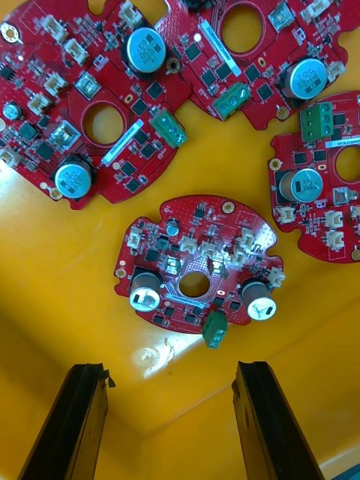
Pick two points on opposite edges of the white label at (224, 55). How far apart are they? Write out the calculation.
Physical size ~ 2.8 cm
Edge pixels: (202, 22), (238, 75)
Apparent size = sqrt((238 - 202)**2 + (75 - 22)**2) = 64 px
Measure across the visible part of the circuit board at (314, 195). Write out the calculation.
Physical size ~ 7.8 cm
Edge pixels: (314, 104), (314, 256)
Apparent size = 256 - 104 = 152 px
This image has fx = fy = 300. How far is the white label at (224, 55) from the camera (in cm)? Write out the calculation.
Depth = focal length * physical size / apparent size = 300 * 2.8 / 64 = 13.1 cm
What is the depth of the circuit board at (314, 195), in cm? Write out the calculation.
Depth = focal length * physical size / apparent size = 300 * 7.8 / 152 = 15.4 cm
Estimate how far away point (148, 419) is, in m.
0.208
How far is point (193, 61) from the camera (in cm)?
13.8
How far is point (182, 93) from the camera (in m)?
0.141
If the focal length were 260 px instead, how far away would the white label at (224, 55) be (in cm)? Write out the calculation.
Depth = focal length * physical size / apparent size = 260 * 2.8 / 64 = 11.4 cm
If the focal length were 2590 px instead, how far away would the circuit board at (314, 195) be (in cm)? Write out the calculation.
Depth = focal length * physical size / apparent size = 2590 * 7.8 / 152 = 132.9 cm
